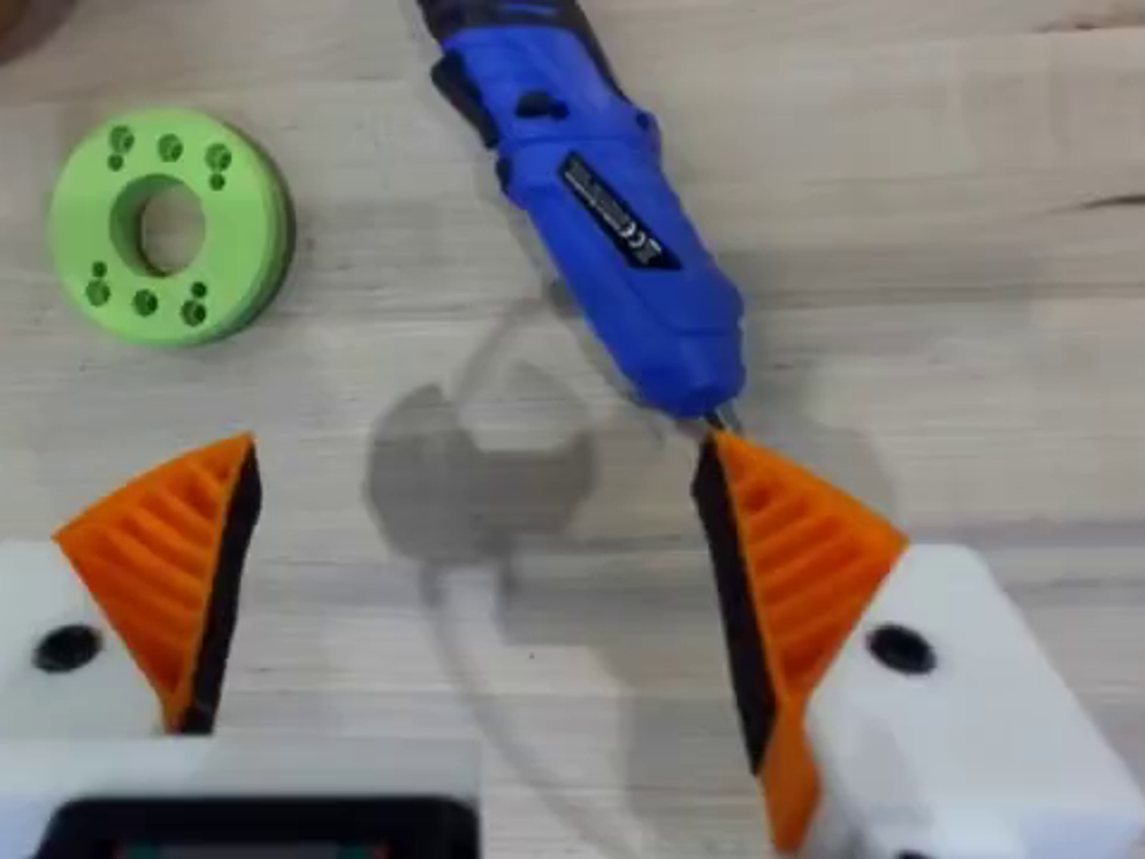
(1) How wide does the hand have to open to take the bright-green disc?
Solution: 91mm
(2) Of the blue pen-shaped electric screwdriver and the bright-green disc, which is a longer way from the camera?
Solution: The bright-green disc
